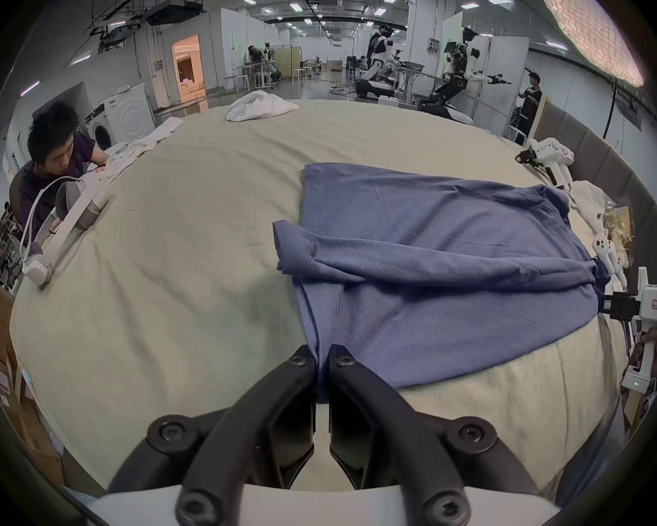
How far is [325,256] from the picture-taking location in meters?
0.164

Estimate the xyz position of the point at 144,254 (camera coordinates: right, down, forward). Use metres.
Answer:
(-0.225, -0.008, 0.190)

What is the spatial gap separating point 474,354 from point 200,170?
0.461 m

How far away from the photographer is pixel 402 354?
140 mm

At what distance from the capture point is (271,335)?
152mm

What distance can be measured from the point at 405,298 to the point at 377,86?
4.051 meters

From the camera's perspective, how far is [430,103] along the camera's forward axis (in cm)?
184.8

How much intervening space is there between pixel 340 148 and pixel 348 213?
20.4 cm

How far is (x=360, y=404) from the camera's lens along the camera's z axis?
0.210 ft

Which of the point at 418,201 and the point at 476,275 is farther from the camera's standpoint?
the point at 418,201

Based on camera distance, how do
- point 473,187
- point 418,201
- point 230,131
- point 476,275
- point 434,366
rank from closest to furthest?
1. point 434,366
2. point 476,275
3. point 418,201
4. point 473,187
5. point 230,131

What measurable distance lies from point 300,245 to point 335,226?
0.240ft

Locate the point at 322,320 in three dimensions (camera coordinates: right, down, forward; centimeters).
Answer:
(-0.4, 3.7, 13.1)

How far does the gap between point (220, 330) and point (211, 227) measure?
129 millimetres

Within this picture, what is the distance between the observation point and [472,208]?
256 millimetres

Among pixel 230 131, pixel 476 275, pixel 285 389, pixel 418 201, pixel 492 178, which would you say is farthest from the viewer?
pixel 230 131

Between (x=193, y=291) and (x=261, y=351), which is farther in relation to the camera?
(x=193, y=291)

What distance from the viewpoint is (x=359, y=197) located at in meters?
0.249

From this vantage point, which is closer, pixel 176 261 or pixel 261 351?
pixel 261 351

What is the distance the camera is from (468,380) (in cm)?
13.1

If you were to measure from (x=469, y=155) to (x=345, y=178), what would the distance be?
1.359ft

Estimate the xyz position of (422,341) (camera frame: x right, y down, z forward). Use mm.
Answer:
(74, 62, 147)

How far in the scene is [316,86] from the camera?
372.5 centimetres
